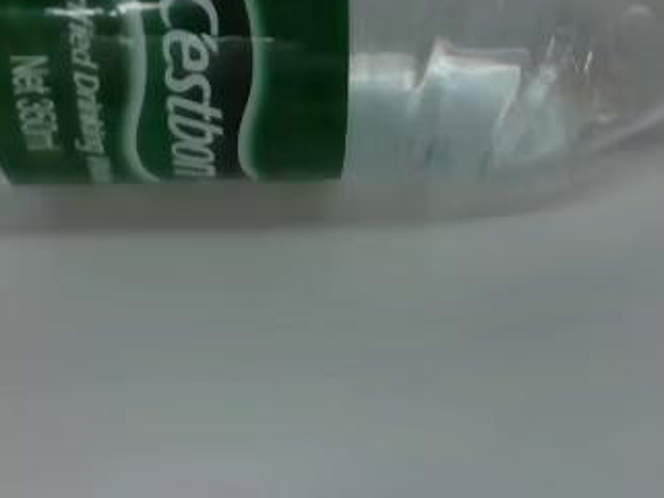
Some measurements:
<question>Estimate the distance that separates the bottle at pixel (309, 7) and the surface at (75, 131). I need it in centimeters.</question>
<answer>roughly 3.9 cm</answer>
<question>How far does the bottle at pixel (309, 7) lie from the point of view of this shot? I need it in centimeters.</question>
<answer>roughly 18.2 cm</answer>
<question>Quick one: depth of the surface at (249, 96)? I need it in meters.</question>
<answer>roughly 0.186 m</answer>
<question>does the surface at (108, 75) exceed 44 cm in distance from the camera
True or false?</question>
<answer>false</answer>
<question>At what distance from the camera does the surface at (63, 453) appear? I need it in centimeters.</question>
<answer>roughly 21.2 cm</answer>
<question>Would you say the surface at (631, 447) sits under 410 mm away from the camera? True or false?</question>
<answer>true</answer>
